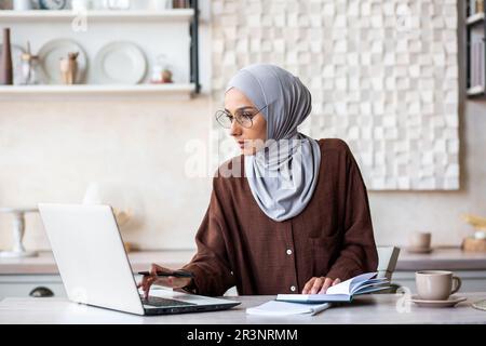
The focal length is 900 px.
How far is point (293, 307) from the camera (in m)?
1.896
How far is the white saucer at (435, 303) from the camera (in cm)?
197.0
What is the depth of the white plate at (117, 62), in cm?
386.9
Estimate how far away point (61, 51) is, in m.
3.873
